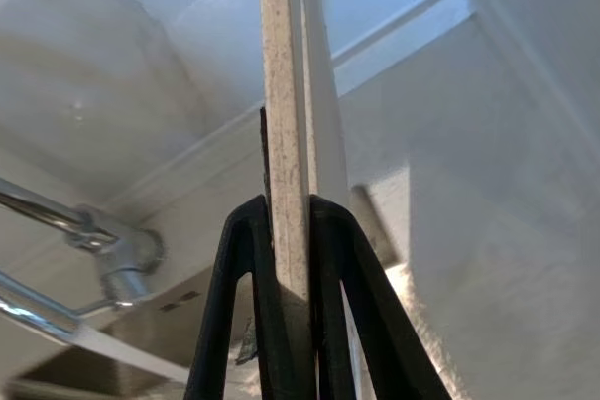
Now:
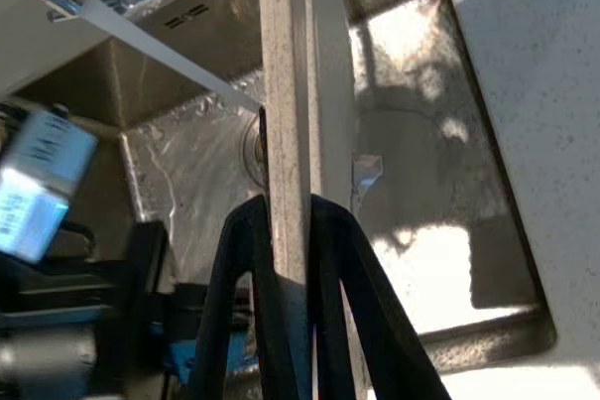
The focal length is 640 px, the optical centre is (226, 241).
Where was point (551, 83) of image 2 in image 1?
[515, 366]
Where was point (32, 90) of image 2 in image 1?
[37, 373]
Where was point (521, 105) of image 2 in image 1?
[490, 388]
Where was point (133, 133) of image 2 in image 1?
out of view
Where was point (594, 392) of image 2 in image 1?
out of view
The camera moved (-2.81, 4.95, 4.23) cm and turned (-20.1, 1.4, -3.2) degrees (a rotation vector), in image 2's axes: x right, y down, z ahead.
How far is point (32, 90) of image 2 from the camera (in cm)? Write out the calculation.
Match in image 1: (37, 373)
Lens distortion: small
With the camera's turn undone = (37, 373) rotated by (20.1, -1.4, 3.2) degrees = (20, 135)
Disparity in y = 135 - 90 = 45 px
Pixels from centre = 135 - 241 = -106 px
Depth = (focal length * move down - pixels from centre * move ahead) / disparity = (640 * 4.95 - (-106) * 4.23) / 45 = (3168 - (-448.38)) / 45 = 3616.38 / 45 = 80.4 cm
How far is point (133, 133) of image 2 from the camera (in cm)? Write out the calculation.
Match in image 1: out of view, so can't triangulate
Estimated depth ≈ 96.0 cm
